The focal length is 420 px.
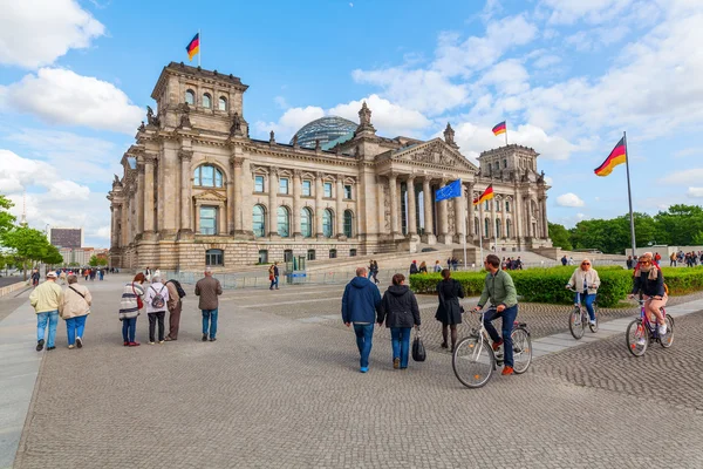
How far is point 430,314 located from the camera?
49.5 ft

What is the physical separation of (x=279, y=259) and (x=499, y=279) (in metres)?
48.7

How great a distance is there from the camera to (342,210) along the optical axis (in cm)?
6112

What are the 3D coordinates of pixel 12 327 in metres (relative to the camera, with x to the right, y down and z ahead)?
(-11.49, 3.16, 14.30)

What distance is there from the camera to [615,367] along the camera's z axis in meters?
7.91

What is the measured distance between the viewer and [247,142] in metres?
51.4

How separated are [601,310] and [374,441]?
13.3 m

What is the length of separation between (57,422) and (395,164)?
5656cm

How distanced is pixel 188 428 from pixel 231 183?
47434 mm

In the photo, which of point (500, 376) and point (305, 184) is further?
point (305, 184)

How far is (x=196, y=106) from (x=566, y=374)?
52.1 metres

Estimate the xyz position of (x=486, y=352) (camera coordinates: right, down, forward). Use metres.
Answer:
(2.35, 2.05, 7.34)

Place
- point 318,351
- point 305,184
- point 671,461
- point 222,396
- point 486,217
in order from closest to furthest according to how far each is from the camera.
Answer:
1. point 671,461
2. point 222,396
3. point 318,351
4. point 305,184
5. point 486,217

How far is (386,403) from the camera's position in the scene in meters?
6.27

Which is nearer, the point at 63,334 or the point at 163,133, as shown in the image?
the point at 63,334

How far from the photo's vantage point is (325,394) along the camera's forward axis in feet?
22.1

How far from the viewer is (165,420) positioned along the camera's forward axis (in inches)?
225

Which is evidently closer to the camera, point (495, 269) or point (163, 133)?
point (495, 269)

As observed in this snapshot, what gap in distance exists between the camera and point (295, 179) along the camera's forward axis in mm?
57469

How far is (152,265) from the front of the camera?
46.5 metres

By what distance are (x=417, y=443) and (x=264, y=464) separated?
5.72 ft

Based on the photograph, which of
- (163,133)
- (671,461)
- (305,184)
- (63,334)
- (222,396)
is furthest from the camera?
(305,184)

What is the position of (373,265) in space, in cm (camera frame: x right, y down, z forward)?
(167, 239, 3253)
